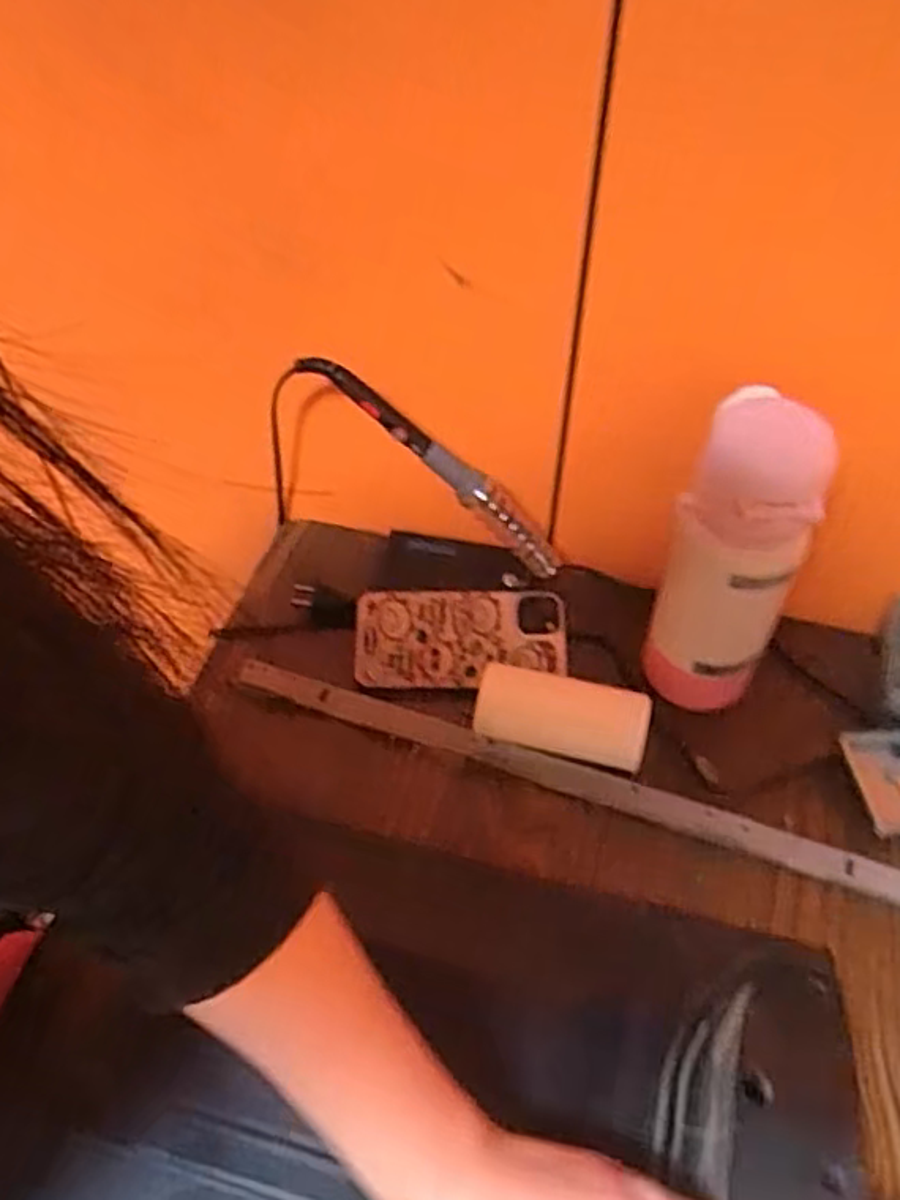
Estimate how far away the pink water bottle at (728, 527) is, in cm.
54.0
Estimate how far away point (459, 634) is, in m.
0.63
